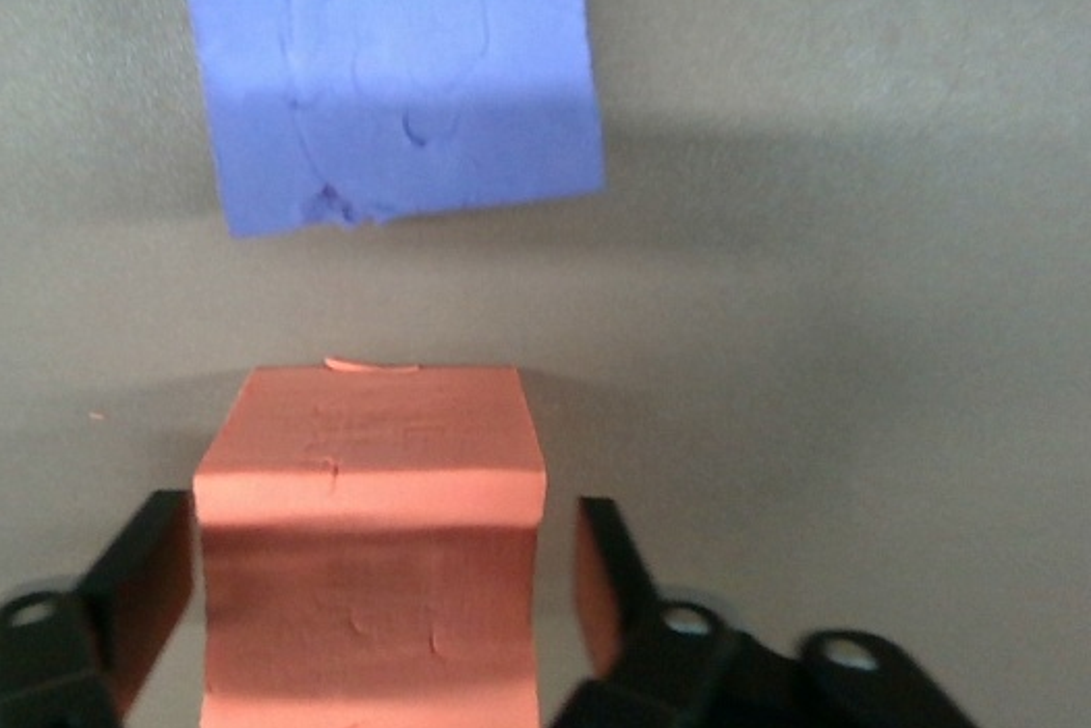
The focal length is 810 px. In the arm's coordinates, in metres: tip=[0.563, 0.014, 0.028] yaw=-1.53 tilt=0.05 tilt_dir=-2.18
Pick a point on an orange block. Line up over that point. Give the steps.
Orange block: at (370, 461)
Where the gripper would land: (383, 555)
Gap right in the image ≈ -0.001 m
Gap up in the image ≈ 0.027 m
Image right, in the arm's axes = (cos(yaw), sin(yaw)) = (cos(-1.53), sin(-1.53)) = (0.041, -0.999)
Image up, in the arm's axes = (-sin(yaw), cos(yaw)) = (0.999, 0.041)
Move = gap right × image right + gap up × image up = -0.001 × (0.041, -0.999) + 0.027 × (0.999, 0.041) = (0.027, 0.002) m
Goal = tip + move = (0.563, 0.014) + (0.027, 0.002) = (0.590, 0.016) m
Length of the move = √(0.027² + 0.002²) = 0.027 m
Lined up before the move (within 0.02 m)? 0.027 ≥ 0.02, so no
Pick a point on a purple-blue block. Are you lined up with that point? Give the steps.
Purple-blue block: at (386, 15)
Where the gripper would land: (383, 555)
Gap right in the image ≈ 0.004 m
Gap up in the image ≈ 0.102 m
Image right, in the arm's axes = (cos(yaw), sin(yaw)) = (cos(-1.53), sin(-1.53)) = (0.041, -0.999)
Image up, in the arm's axes = (-sin(yaw), cos(yaw)) = (0.999, 0.041)
Move = gap right × image right + gap up × image up = 0.004 × (0.041, -0.999) + 0.102 × (0.999, 0.041) = (0.102, 0.000) m
Goal = tip + move = (0.563, 0.014) + (0.102, 0.000) = (0.665, 0.014) m
Length of the move = √(0.102² + 0.000²) = 0.102 m
Lined up (within 0.02 m)? 0.102 ≥ 0.02, so no
